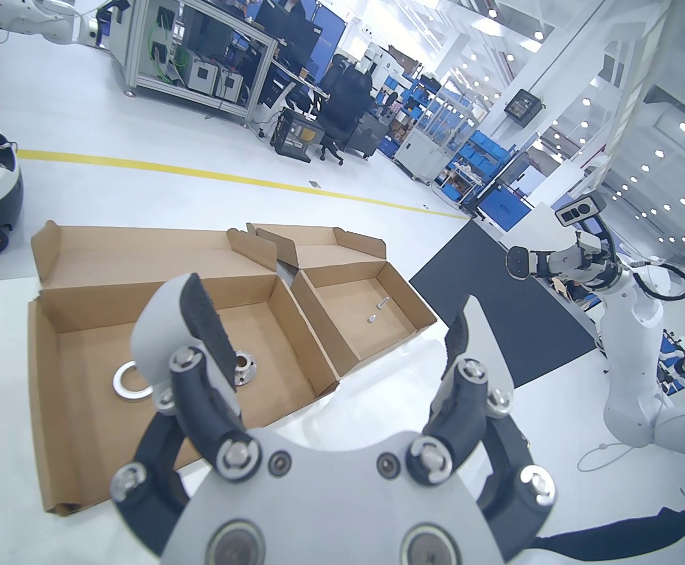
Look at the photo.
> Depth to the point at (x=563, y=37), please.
Approximately 3.998 meters.
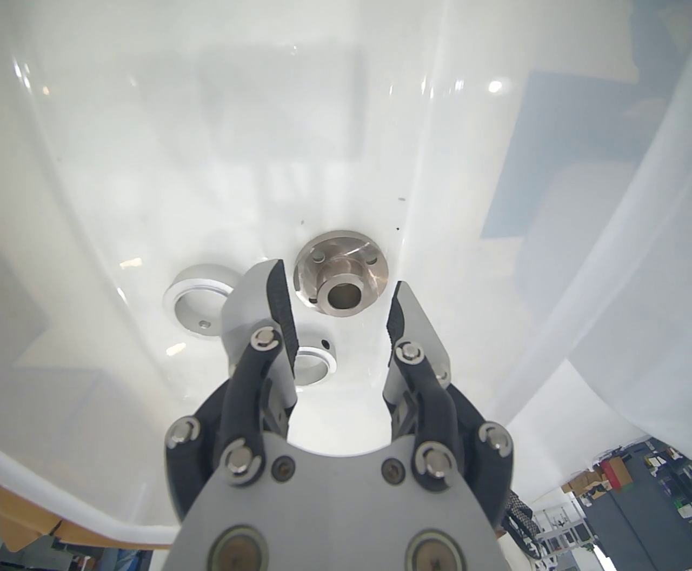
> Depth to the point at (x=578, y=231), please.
Approximately 0.162 meters.
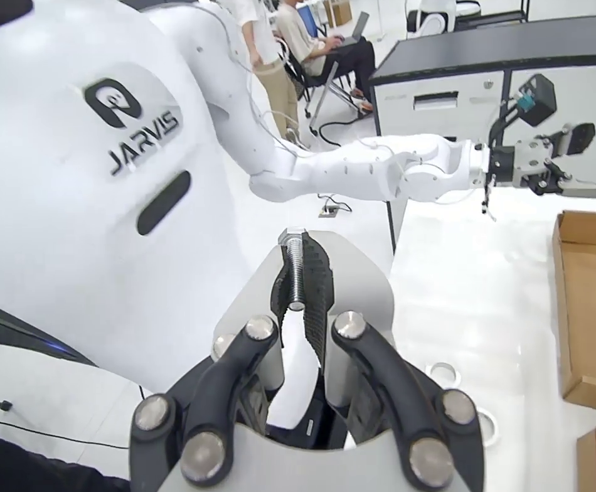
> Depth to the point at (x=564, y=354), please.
Approximately 0.359 meters.
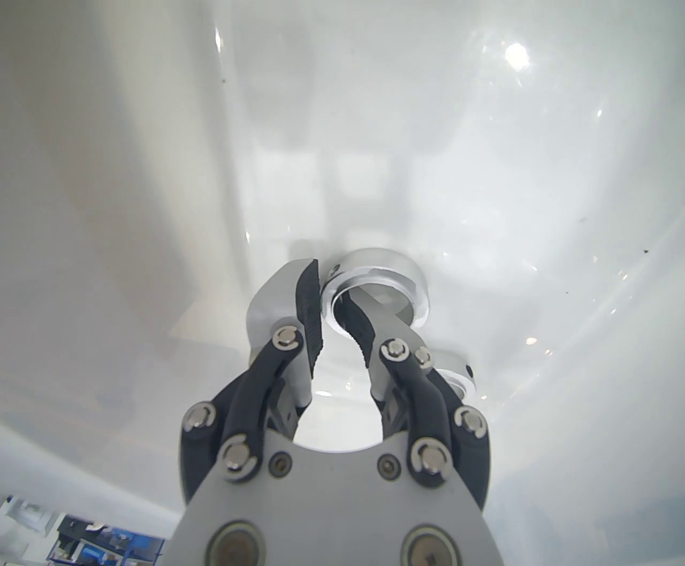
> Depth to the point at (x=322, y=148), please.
Approximately 0.088 meters.
